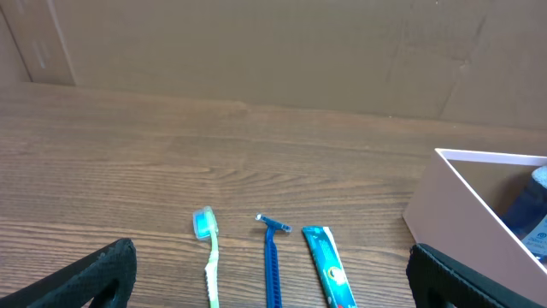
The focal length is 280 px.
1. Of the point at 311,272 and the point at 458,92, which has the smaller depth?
the point at 311,272
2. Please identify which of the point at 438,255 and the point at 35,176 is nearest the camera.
the point at 438,255
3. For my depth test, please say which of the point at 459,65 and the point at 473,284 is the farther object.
the point at 459,65
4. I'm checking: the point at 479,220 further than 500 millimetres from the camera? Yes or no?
no
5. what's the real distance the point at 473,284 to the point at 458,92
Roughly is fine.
about 650 millimetres
